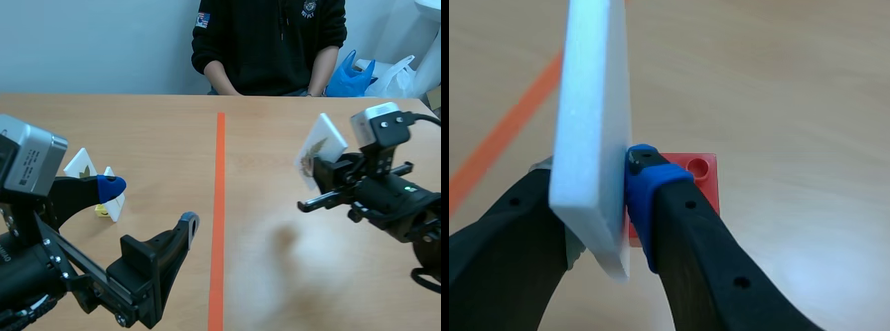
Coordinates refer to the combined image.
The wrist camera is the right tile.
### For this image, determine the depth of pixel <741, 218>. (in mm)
276 millimeters.

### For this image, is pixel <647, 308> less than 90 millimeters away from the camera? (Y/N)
N.

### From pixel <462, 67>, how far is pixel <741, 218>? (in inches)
11.0 inches.

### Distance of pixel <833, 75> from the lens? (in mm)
370 millimeters.

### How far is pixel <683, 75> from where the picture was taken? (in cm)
35.6 centimeters.

